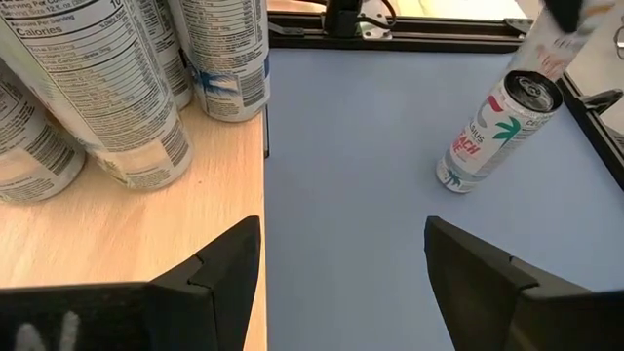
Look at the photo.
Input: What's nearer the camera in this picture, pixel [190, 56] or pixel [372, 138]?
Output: pixel [190, 56]
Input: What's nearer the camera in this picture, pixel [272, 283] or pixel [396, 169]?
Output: pixel [272, 283]
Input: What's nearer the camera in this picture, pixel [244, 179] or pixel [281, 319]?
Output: pixel [244, 179]
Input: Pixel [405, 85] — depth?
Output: Depth: 499 mm.
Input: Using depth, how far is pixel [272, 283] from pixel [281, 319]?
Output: Just about 36 mm.
